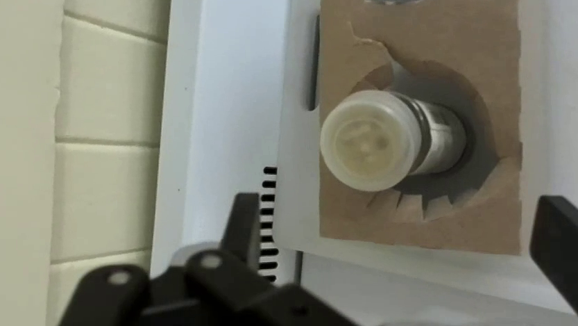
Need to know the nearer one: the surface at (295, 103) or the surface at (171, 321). That's the surface at (171, 321).
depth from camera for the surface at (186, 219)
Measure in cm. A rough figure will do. Close to 37 centimeters.
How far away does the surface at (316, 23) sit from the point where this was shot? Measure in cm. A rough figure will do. The camera is 39 centimeters from the surface at (316, 23).
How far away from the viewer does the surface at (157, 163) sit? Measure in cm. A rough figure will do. 42 centimeters or so.
